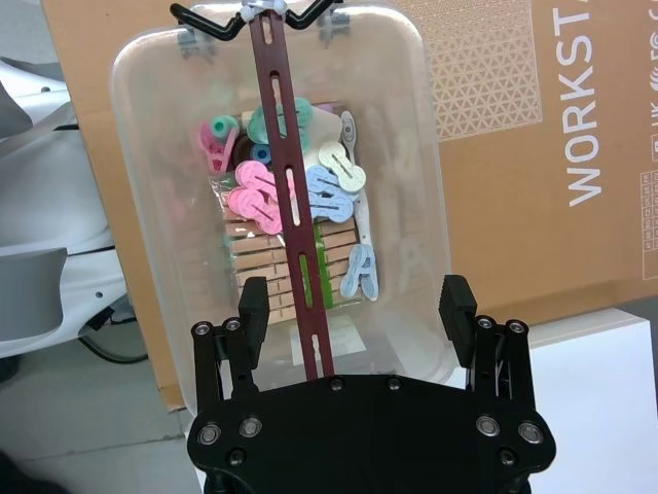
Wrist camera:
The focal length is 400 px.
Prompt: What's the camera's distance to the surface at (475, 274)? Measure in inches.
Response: 17.3 in

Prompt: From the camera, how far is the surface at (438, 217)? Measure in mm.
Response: 264 mm

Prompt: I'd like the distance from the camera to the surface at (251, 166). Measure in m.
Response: 0.347 m

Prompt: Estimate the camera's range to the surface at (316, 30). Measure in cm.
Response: 25.8 cm

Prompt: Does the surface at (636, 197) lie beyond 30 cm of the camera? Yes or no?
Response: yes

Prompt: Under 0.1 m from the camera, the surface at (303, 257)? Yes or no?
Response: no

